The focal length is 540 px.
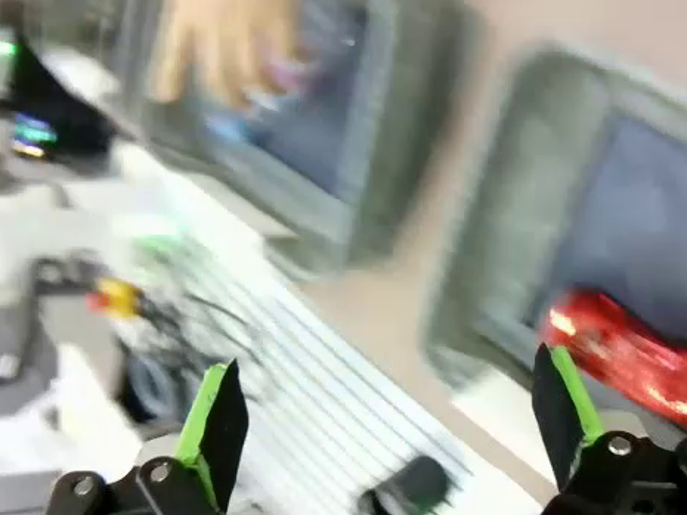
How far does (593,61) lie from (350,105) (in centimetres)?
25.3

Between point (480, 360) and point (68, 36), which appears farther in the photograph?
point (68, 36)

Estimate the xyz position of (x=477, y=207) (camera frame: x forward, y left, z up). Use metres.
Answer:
(0.310, -0.079, 0.030)

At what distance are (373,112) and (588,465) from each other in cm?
26.3

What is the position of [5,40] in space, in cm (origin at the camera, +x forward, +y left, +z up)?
(140.6, 110.7, 69.1)

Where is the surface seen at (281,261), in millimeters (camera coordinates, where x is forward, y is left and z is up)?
(422, 49, -4)

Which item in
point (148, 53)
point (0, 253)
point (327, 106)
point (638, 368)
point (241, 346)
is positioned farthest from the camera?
point (241, 346)

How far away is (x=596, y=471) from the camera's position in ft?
0.30

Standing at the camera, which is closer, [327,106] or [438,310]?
[438,310]

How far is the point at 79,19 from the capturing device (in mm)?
691

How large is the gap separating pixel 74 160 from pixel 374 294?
2654 mm

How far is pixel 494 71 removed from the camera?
0.37m

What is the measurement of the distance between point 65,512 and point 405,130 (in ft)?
1.04

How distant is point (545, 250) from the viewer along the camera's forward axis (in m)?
0.36

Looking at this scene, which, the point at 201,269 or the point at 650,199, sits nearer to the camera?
the point at 650,199

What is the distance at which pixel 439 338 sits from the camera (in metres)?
0.35

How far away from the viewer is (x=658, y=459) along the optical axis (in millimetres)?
92

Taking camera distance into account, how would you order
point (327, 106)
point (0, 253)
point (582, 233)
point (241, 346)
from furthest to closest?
point (241, 346) → point (0, 253) → point (327, 106) → point (582, 233)

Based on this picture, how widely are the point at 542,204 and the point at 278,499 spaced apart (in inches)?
28.40

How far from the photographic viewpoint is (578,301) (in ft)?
1.05

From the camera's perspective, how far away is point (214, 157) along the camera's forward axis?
560 mm

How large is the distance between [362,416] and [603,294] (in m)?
0.44

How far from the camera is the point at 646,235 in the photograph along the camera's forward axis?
31.1 cm
